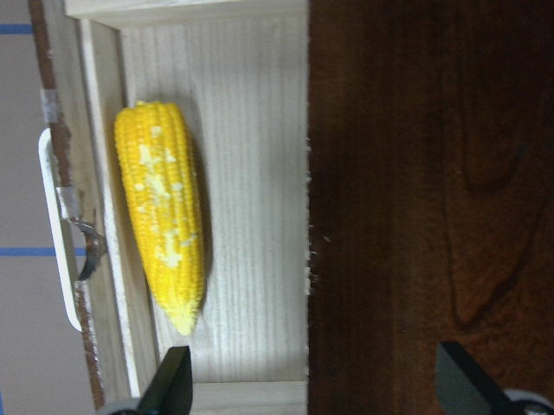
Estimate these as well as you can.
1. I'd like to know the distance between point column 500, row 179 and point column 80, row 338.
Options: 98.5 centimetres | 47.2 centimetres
47.2 centimetres
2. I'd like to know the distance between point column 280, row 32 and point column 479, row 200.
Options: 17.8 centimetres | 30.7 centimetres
17.8 centimetres
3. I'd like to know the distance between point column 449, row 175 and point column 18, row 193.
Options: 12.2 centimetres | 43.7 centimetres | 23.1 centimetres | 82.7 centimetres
43.7 centimetres
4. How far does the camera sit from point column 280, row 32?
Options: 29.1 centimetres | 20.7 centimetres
29.1 centimetres
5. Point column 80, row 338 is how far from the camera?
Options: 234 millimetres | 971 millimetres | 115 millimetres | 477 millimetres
477 millimetres
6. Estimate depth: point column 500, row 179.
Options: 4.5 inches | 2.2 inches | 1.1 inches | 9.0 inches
9.0 inches
